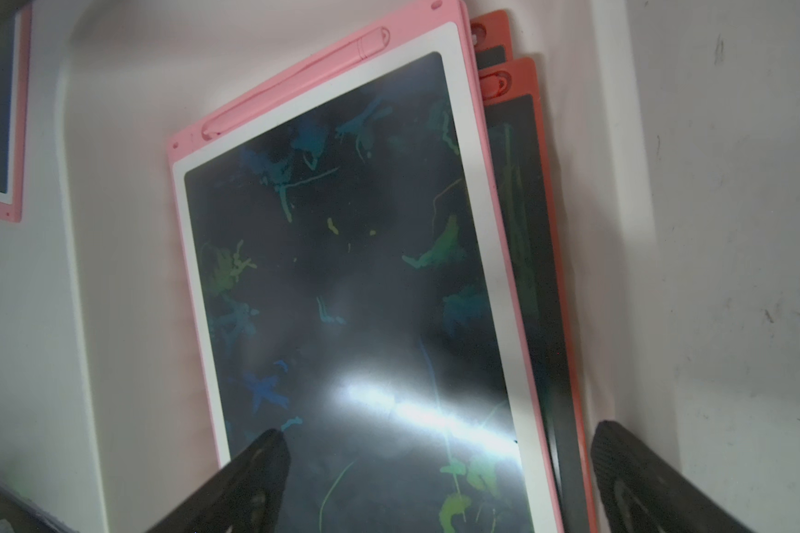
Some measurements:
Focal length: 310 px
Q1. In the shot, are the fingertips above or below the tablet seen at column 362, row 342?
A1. below

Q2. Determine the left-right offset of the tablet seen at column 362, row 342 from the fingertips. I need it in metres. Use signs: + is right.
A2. -0.021

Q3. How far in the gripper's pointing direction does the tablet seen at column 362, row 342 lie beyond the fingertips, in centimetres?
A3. 5.4

